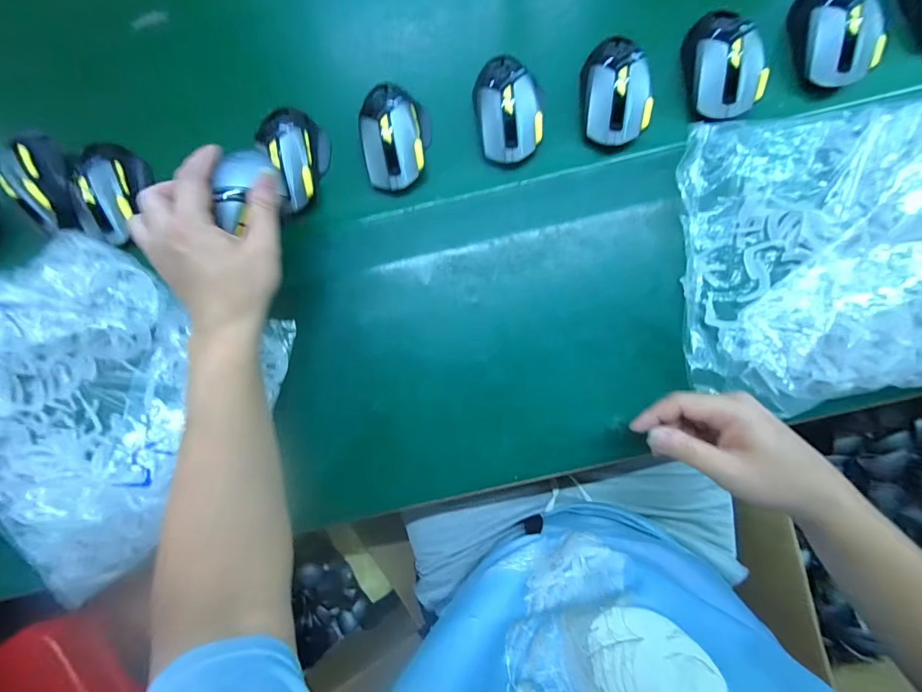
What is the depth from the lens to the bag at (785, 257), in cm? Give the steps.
Edges: (791, 117), (791, 418)
Physical size across the view ≈ 29.3 cm
Apparent size = 418 − 117 = 301 px
Focal length ≈ 390 px
Depth = focal length × physical size ÷ apparent size = 390 × 29.3 ÷ 301 = 38.0 cm
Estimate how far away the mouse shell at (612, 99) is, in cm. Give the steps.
Edges: (613, 35), (618, 149)
Physical size across the view ≈ 11.8 cm
Apparent size = √((618 − 613)² + (149 − 35)²) = 114 px
Depth = focal length × physical size ÷ apparent size = 390 × 11.8 ÷ 114 = 40.4 cm
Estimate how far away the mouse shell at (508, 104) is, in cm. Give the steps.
Edges: (497, 55), (518, 165)
Physical size across the view ≈ 11.5 cm
Apparent size = √((518 − 497)² + (165 − 55)²) = 112 px
Depth = focal length × physical size ÷ apparent size = 390 × 11.5 ÷ 112 = 40.0 cm
